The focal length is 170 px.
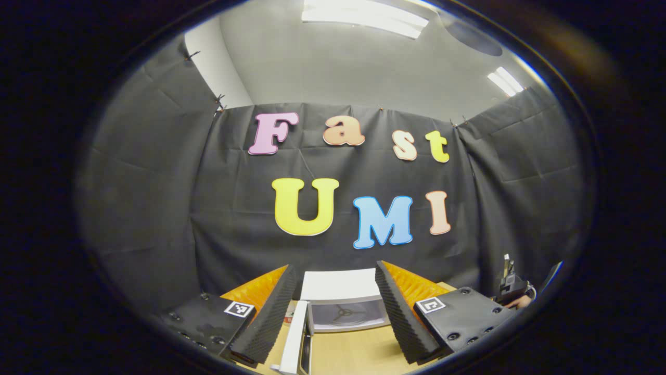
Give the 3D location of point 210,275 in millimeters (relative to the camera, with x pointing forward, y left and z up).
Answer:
(614, 676, -533)

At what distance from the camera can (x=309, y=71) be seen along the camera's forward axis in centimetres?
166.6

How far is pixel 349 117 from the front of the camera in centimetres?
100.8

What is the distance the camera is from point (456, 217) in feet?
2.917

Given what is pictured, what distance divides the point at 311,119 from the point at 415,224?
987mm

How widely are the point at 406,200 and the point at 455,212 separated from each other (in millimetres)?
423

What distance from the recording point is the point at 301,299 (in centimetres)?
41.6

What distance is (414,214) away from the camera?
885 millimetres

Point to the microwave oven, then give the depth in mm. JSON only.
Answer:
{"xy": [340, 297], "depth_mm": 435}

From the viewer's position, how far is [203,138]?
75.7 centimetres

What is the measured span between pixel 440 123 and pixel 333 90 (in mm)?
1626

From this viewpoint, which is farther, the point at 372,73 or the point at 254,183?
the point at 372,73

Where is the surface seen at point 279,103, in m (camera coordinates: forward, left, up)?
(1.008, 0.392, 0.720)

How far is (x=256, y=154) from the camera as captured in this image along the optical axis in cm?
86.8

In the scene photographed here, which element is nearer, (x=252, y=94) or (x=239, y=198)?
(x=239, y=198)

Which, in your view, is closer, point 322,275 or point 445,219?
point 322,275

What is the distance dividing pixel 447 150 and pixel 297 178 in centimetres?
113.8

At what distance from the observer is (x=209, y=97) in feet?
2.452
